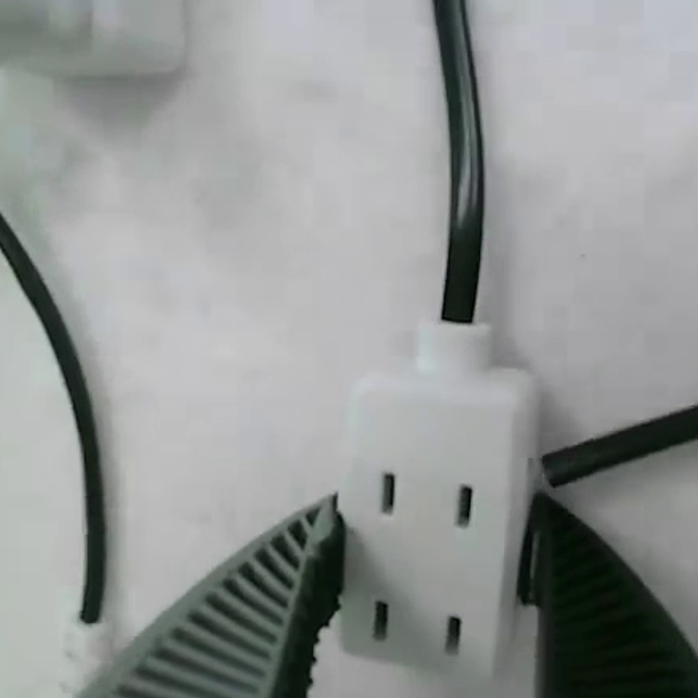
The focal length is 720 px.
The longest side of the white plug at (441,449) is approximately 6cm.
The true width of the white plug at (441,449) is 3cm.
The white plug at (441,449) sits 11cm from the camera.
